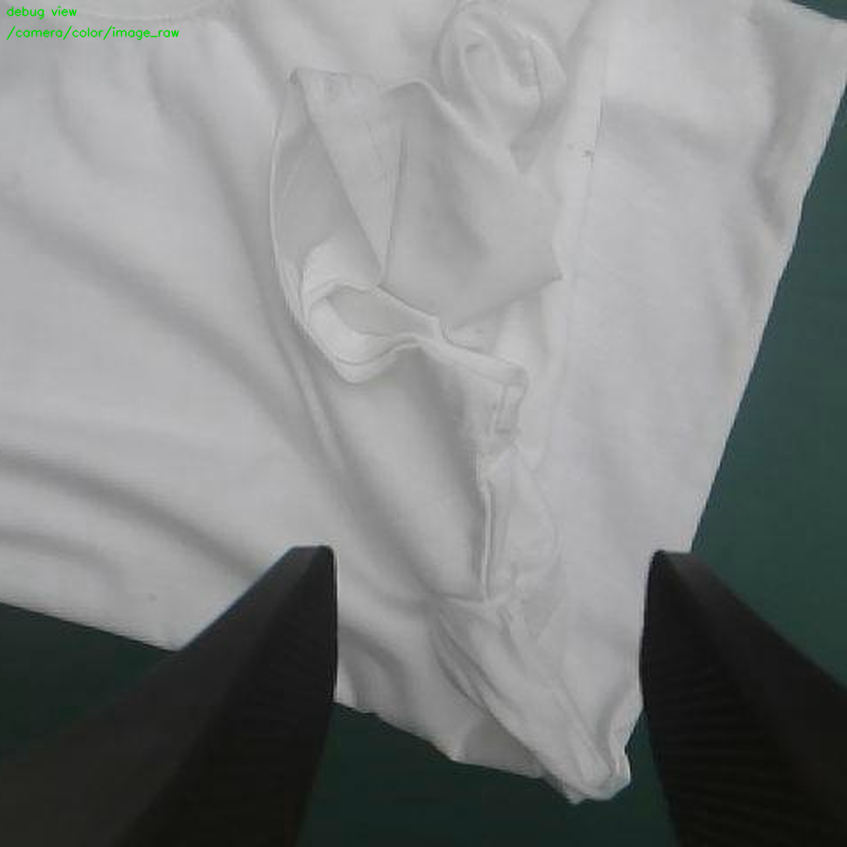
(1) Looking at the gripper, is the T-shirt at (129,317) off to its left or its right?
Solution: Hmm, left.
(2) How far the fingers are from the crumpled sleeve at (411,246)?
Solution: It measures 19 cm.
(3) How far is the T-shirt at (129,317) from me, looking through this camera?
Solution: 30 cm, roughly.
